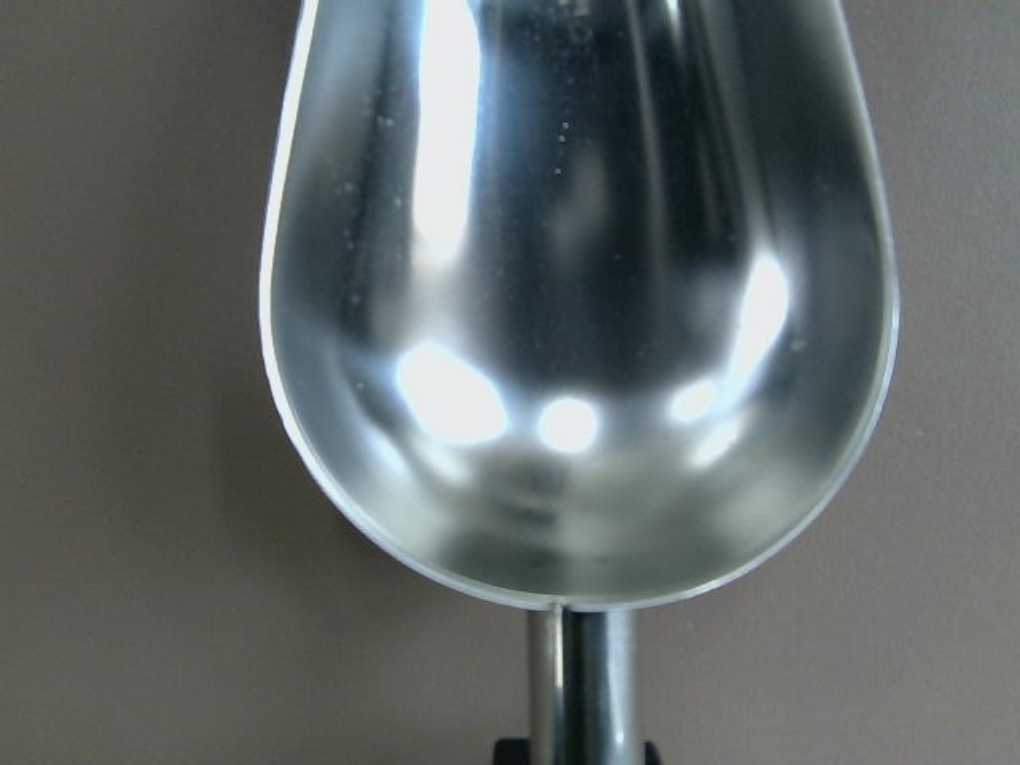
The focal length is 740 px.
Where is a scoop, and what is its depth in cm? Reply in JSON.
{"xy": [579, 306], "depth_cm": 15.1}
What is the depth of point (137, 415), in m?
0.162
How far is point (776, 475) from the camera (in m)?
0.144
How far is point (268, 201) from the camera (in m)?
0.142
